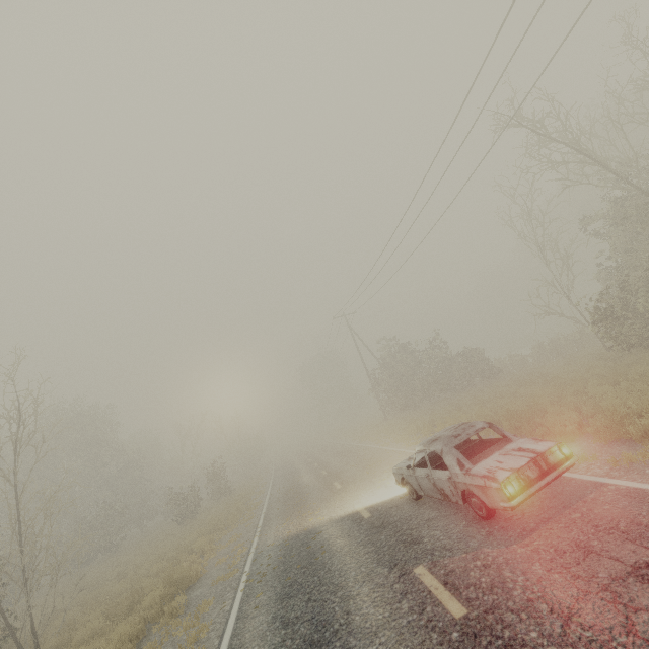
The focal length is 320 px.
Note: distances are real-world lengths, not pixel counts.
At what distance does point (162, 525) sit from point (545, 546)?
32530mm

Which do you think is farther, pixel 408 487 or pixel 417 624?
pixel 408 487

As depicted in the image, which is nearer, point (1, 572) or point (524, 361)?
point (1, 572)

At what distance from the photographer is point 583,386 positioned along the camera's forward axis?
12359 mm

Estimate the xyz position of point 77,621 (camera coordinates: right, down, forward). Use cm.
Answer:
(-820, 985, 1078)

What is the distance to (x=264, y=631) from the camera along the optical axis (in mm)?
5777

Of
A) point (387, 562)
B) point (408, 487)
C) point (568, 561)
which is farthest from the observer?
point (408, 487)

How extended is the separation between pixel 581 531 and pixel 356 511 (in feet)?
20.4

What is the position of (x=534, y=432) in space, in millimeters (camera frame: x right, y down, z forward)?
(6500, 3336, 10023)

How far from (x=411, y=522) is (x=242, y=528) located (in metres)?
11.4

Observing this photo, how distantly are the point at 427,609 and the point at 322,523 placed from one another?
613 cm

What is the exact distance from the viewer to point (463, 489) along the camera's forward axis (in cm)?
613

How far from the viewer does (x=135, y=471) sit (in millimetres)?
31156

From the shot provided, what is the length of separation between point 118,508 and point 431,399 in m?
28.6

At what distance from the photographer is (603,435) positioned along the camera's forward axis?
7598 millimetres

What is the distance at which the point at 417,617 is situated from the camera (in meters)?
4.34

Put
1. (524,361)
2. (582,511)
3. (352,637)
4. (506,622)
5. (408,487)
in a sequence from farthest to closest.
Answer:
(524,361) > (408,487) > (582,511) > (352,637) > (506,622)

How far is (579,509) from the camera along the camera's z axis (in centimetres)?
514

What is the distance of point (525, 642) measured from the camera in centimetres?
331

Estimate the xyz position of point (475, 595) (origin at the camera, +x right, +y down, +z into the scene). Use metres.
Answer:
(1.97, 3.55, 4.24)

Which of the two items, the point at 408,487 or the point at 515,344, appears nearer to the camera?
the point at 408,487
